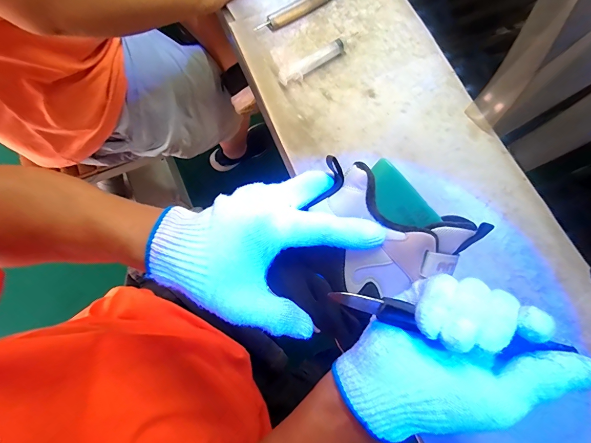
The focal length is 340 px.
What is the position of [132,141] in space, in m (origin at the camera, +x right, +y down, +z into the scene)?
(-0.335, -0.163, 0.688)

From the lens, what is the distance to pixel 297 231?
0.805ft

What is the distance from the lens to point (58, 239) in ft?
0.93

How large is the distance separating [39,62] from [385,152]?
1.829 feet

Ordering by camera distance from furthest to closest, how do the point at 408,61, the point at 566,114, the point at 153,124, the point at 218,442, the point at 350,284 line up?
the point at 153,124 > the point at 408,61 > the point at 566,114 > the point at 218,442 > the point at 350,284

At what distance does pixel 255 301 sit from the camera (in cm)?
25.4

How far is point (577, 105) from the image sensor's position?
0.39 m

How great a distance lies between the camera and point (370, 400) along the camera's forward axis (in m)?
0.24

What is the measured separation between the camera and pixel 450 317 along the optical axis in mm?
223

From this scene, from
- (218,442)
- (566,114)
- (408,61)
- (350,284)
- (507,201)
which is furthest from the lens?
(408,61)

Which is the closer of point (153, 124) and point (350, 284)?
point (350, 284)

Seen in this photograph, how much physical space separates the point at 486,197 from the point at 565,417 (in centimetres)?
27.2

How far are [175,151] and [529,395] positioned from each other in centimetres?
73.4

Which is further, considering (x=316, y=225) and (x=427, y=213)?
(x=427, y=213)

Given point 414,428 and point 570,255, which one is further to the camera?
point 570,255

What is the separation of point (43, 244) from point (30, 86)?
1.320ft

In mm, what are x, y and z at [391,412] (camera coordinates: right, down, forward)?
(66, 131, 230)

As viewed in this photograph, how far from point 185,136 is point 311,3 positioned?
37.1 cm

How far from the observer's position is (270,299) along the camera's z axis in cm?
25.9

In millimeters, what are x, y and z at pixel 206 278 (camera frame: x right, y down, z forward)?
(-67, 43, 252)

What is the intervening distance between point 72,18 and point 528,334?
0.57 m

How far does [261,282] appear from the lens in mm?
259

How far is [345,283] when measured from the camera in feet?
0.91
